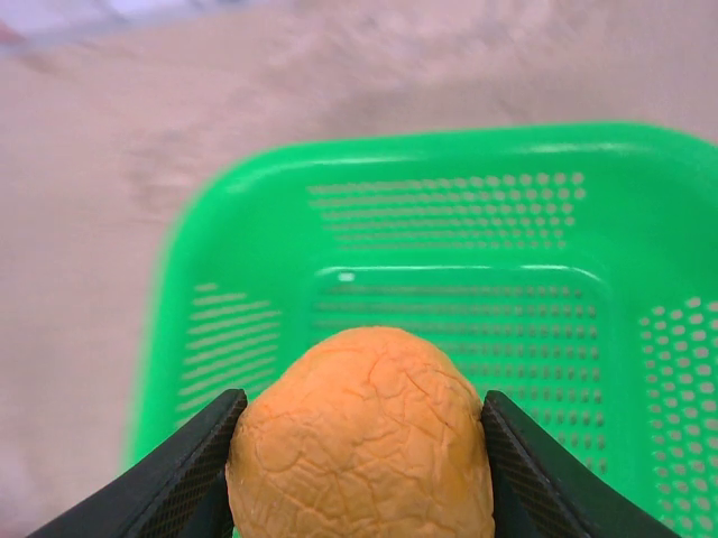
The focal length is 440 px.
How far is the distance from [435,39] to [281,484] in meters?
0.333

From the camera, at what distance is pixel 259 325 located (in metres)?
0.261

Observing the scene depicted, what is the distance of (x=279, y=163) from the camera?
0.700 ft

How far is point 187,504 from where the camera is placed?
6.9 centimetres

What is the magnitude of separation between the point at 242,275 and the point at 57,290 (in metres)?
0.208

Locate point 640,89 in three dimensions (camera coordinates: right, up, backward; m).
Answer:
(0.182, 0.114, -0.281)

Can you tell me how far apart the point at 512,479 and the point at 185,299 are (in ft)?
0.586

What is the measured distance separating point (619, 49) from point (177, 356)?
1.085ft

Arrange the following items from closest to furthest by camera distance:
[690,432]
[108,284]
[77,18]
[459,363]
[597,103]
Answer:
[690,432]
[459,363]
[597,103]
[108,284]
[77,18]

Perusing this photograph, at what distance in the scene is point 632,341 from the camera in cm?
23.7

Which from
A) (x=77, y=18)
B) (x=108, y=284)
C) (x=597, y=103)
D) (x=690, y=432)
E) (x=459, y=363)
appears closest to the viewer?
(x=690, y=432)

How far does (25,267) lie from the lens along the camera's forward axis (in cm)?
36.6

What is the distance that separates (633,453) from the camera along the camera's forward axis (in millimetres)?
226

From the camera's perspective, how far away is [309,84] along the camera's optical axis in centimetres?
34.5

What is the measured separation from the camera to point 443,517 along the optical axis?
76 mm

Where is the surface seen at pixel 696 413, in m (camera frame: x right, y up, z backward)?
(0.151, -0.065, -0.194)

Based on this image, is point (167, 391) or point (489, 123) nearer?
point (167, 391)

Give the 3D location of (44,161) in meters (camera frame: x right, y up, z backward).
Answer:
(-0.280, 0.094, -0.393)

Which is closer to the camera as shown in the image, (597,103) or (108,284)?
(597,103)

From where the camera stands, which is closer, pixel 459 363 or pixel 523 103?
pixel 459 363

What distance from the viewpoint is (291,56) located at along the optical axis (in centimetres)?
35.6

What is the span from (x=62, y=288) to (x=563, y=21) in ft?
1.402

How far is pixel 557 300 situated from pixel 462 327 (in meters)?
0.056
